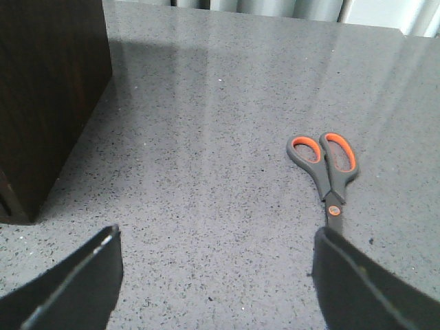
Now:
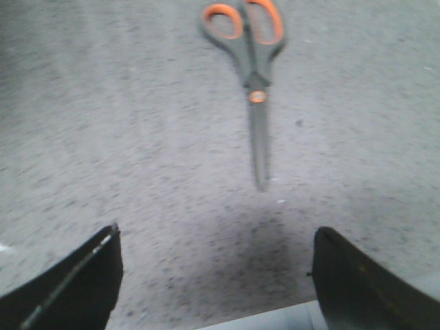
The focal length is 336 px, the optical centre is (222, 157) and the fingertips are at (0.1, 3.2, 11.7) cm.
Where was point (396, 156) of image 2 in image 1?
out of view
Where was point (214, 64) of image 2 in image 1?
[297, 180]
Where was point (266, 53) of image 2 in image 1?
[342, 178]
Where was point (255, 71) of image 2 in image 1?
[332, 190]
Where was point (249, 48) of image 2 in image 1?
[327, 172]
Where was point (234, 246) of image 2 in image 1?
out of view
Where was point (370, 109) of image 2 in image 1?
[439, 243]
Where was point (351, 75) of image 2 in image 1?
[419, 211]
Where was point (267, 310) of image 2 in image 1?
out of view
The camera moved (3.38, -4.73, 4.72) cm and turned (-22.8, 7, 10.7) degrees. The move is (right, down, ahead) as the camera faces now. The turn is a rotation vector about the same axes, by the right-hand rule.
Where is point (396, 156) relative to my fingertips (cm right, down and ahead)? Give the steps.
Match in image 1: out of view, so can't triangulate
Depth by eye ~ 28.5 cm
Right of the camera ~ 14.6 cm
Down from the camera ~ -0.1 cm
Offset = (right, down, depth) - fingertips = (14.6, -0.1, 28.5) - (0.1, 3.2, 11.7) = (14.5, -3.3, 16.8) cm
Between the fingers? no
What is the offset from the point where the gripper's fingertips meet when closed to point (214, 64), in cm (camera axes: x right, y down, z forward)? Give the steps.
Match in image 1: (297, 180)
Lens distortion: small
Corrected for the turn = (297, 180) rotated by (22.8, -7, -10.7) degrees = (248, 32)
Parallax in x = 248 - 214 = 34 px
Pixels from centre = 248 - 222 = 26 px
Depth = (focal length * move right - pixels from centre * move ahead) / parallax = (336 * 3.38 - 26 * 4.72) / 34 = (1135.68 - 122.72) / 34 = 1012.96 / 34 = 29.8 cm
Right of the camera = (x - centre x) * depth / focal length = (214 - 222) * 29.8 / 336 = -0.7 cm
Down from the camera = (y - centre y) * depth / focal length = (64 - 157) * 29.8 / 336 = -8.2 cm
Offset = (right, down, depth) - fingertips = (-0.7, -8.2, 29.8) - (0.1, 3.2, 11.7) = (-0.8, -11.4, 18.1) cm
Between the fingers? no
